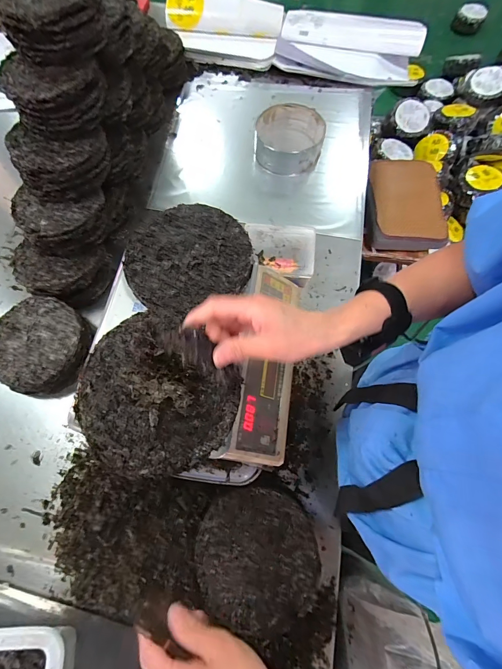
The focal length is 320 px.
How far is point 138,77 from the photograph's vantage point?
2.717ft

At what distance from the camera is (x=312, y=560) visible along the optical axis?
1.891 ft

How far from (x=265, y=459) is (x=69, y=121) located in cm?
78.4

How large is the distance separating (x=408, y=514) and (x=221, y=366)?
0.268m

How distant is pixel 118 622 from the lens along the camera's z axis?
0.601 m

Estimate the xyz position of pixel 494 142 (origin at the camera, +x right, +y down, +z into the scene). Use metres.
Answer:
(1.305, -1.055, 1.719)

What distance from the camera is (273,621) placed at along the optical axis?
55.3cm

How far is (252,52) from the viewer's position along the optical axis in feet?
3.644

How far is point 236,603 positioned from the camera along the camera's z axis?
0.558m

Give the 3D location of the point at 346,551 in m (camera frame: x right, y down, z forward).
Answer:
(0.207, 0.481, 0.769)

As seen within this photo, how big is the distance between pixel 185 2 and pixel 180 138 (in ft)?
1.888

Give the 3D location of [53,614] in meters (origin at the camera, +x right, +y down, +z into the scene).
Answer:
(-0.341, 0.474, 0.560)

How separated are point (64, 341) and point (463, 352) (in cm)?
71.7

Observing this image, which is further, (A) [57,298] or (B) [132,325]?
(A) [57,298]

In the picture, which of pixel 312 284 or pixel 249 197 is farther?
pixel 249 197

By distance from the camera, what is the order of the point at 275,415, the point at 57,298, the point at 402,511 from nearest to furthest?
the point at 402,511 < the point at 275,415 < the point at 57,298

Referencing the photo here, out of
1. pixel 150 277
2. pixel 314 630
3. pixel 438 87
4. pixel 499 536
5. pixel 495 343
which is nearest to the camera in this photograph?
pixel 499 536

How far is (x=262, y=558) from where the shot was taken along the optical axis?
57.6 centimetres

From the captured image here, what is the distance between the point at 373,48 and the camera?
1099 millimetres

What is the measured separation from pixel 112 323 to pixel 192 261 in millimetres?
163

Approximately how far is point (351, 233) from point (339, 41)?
0.867 meters

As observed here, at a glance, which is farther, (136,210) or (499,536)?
(136,210)

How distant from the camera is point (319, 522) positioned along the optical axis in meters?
0.677
